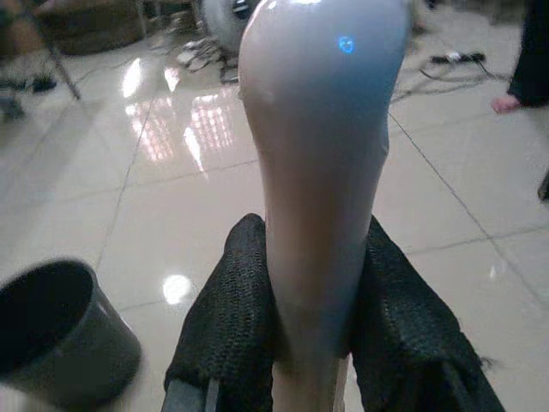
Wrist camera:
**Need to know if the surface at x=473, y=202 is further from the camera than the surface at x=241, y=269. Answer yes or no.**
Yes

**If I'm looking through this camera, how far away is the surface at x=287, y=353?**
Somewhere near 7.1 cm.

**Quick sanity check: the surface at x=510, y=92 more than 200 cm out from the camera? Answer yes or no.**
No

**what depth is the surface at x=291, y=384 at**
7.8 cm, roughly.

**Please tell me whether the surface at x=425, y=153 or the surface at x=273, y=272 is farther from the camera.**
The surface at x=425, y=153, I'd say.

